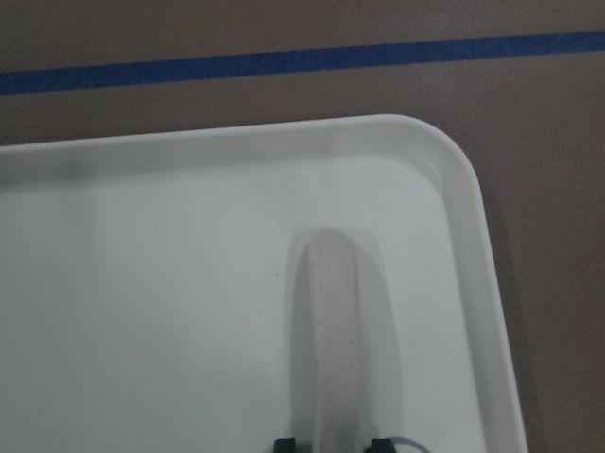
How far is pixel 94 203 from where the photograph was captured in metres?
0.17

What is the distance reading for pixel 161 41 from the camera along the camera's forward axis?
0.18 meters

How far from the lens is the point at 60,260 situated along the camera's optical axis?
0.16m

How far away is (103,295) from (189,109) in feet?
0.27

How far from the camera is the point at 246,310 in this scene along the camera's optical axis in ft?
0.54

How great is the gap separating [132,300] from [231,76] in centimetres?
9.8

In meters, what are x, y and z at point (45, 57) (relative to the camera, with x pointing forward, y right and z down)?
(0.182, -0.107, -0.072)

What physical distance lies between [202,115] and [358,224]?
77mm

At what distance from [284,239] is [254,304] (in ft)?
0.09

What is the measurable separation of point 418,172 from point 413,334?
0.208 feet

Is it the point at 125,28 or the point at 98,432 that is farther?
the point at 125,28

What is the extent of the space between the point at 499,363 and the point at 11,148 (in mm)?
191

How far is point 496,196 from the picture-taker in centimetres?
17.8

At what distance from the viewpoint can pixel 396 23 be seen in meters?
0.19

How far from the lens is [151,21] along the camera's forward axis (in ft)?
0.61

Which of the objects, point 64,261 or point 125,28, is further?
point 125,28

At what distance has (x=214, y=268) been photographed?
166 mm

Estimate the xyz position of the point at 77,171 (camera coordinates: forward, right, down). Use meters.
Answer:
(0.167, -0.086, -0.022)

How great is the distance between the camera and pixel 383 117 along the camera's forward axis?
0.17m

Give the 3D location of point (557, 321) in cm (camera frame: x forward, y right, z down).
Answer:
(17.0, 9.9, 3.6)
